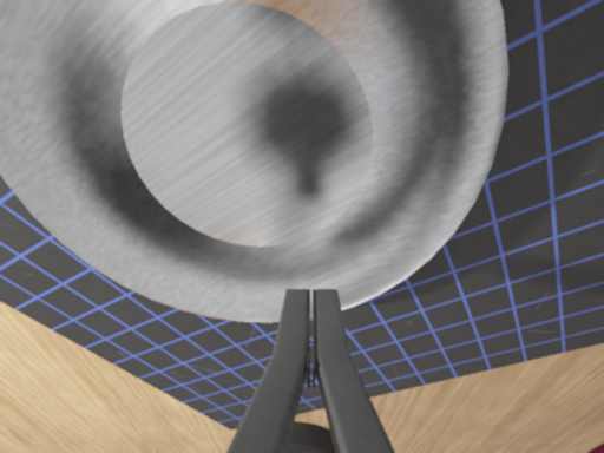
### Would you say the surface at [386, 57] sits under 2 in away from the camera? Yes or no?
No

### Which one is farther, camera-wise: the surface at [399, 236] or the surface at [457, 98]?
surface at [399, 236]

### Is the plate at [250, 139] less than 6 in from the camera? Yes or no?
Yes

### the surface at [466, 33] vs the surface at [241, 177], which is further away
surface at [241, 177]

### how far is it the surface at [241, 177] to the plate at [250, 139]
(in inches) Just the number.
0.6

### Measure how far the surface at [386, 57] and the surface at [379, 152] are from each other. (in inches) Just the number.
1.3

